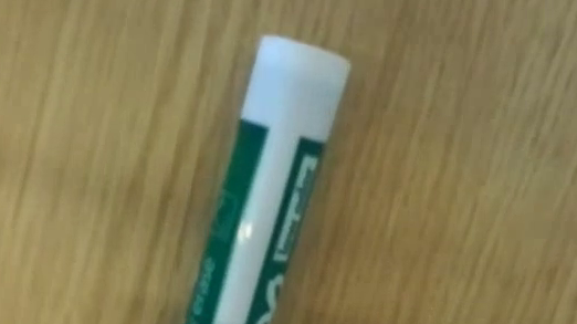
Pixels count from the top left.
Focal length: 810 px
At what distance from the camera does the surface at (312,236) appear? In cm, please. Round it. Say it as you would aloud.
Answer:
seventeen centimetres
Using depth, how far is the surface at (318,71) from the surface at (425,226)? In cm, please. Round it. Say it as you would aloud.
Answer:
four centimetres
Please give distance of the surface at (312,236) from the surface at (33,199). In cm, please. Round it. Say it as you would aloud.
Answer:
six centimetres
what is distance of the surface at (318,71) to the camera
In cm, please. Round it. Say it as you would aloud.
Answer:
sixteen centimetres
